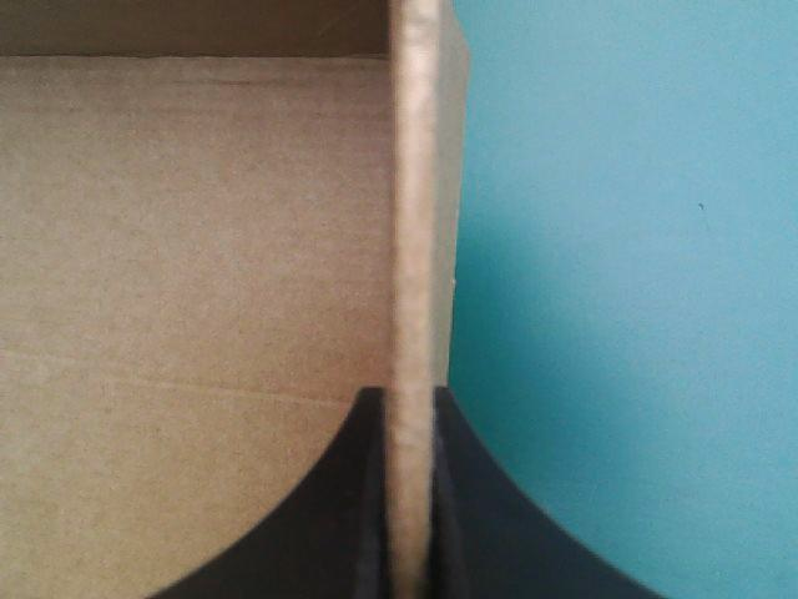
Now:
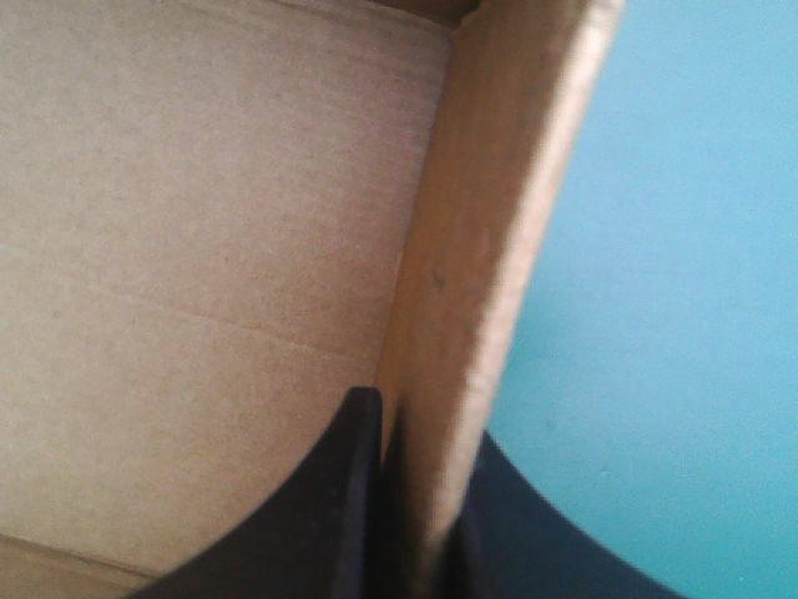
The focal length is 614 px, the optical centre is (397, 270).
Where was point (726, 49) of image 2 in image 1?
[652, 195]
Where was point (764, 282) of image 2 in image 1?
[707, 343]
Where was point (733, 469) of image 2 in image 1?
[709, 483]
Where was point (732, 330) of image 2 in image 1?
[689, 377]
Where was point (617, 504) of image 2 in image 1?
[623, 511]
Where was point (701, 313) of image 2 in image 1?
[664, 367]
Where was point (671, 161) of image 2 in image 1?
[626, 266]
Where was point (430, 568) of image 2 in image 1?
moved
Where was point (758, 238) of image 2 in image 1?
[697, 313]
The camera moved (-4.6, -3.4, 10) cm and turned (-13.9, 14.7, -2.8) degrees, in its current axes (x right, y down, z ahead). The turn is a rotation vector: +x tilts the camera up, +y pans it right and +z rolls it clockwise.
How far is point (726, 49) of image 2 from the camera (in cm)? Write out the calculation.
Same point in image 1: (652, 195)
Lens distortion: small
With the camera's turn undone = (652, 195) rotated by (13.9, -14.7, 2.8) degrees = (497, 56)
Disparity in x = 497 - 726 = -229 px
Pixels from centre = 497 - 397 = 100 px
Depth = (focal length · move right - pixels from centre · move ahead) / disparity = (614 · (-4.6) - 100 · 10) / (-229) = (-2824.4 - 1000) / (-229) = -3824.4 / (-229) = 16.7 cm
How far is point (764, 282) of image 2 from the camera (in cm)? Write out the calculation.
Same point in image 1: (707, 343)
Lens distortion: small
With the camera's turn undone = (707, 343) rotated by (13.9, -14.7, 2.8) degrees = (528, 203)
Disparity in x = 528 - 764 = -236 px
Pixels from centre = 528 - 397 = 131 px
Depth = (focal length · move right - pixels from centre · move ahead) / disparity = (614 · (-4.6) - 131 · 10) / (-236) = (-2824.4 - 1310) / (-236) = -4134.4 / (-236) = 17.5 cm
